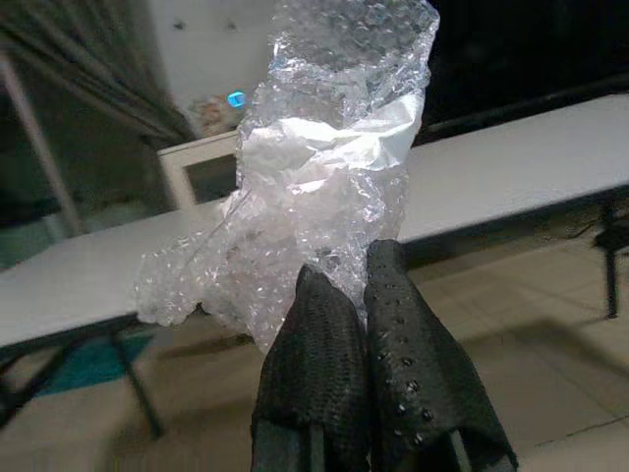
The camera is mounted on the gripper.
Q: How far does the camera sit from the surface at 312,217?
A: 10.7 cm
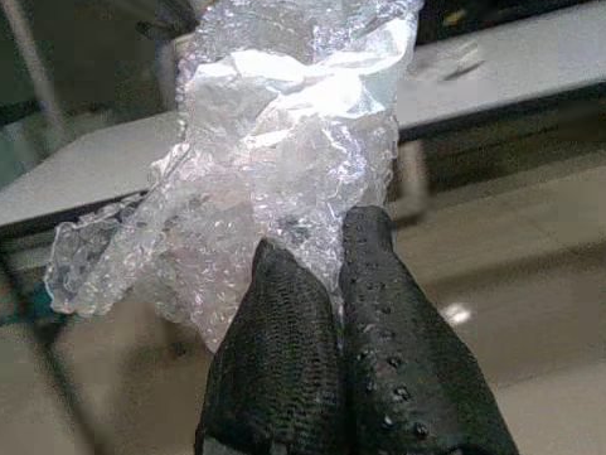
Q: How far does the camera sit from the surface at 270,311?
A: 6.8 cm
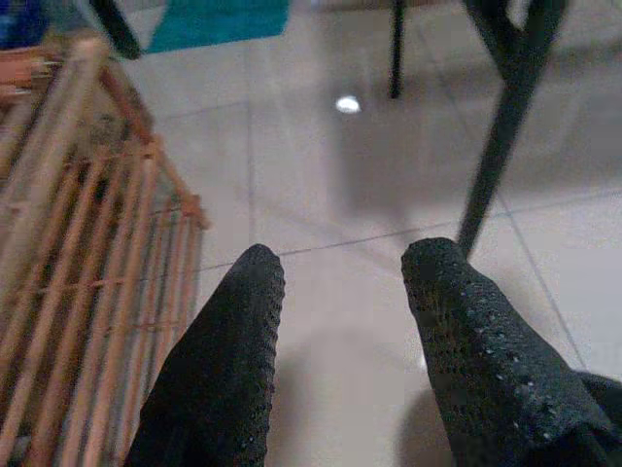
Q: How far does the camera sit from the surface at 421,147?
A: 90.1 cm
